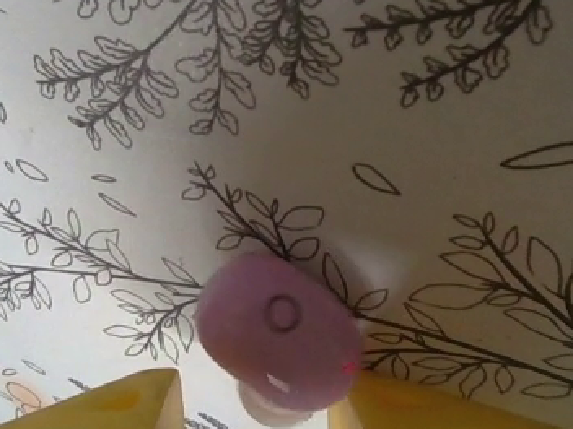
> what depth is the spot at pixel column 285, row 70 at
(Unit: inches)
around 2.6 inches
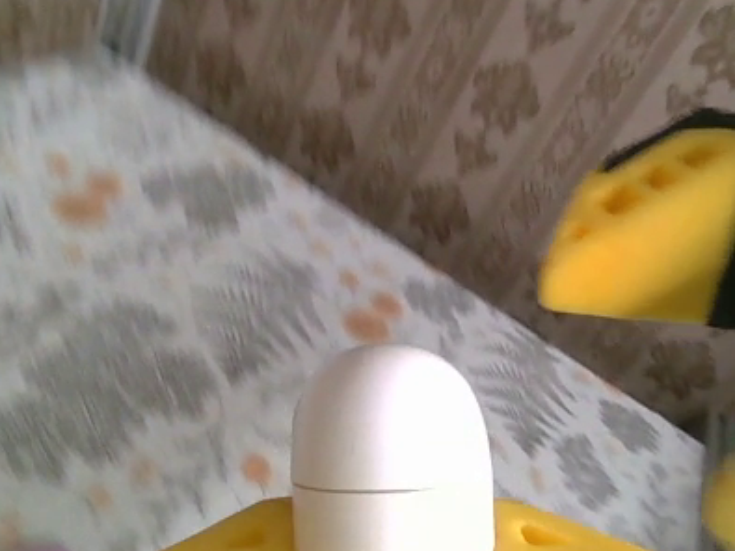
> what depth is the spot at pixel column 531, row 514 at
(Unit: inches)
around 3.2 inches
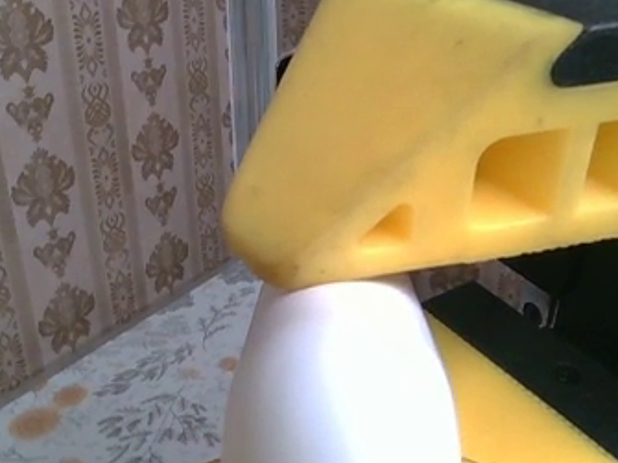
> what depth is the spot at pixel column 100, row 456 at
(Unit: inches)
around 22.3 inches
